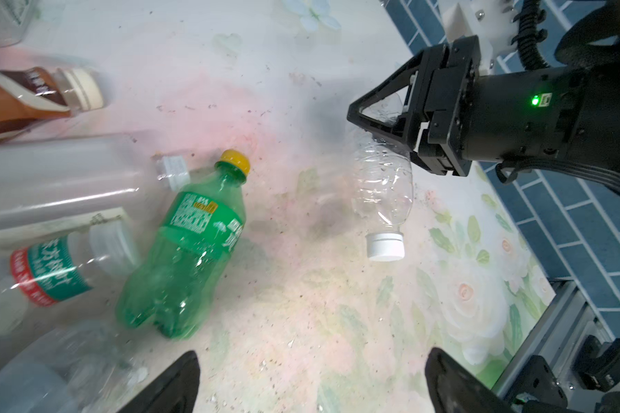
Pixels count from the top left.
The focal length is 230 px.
Suppose something hits the white cap seen at (385, 245) on the side next to the green bottle seen at (189, 250). Does the white cap seen at (385, 245) move right or left in the image?
1. right
2. left
1
If I nudge the white cap seen at (385, 245) closer to the green bottle seen at (189, 250), which way does it travel in the photo, left or right?
1. left
2. right
1
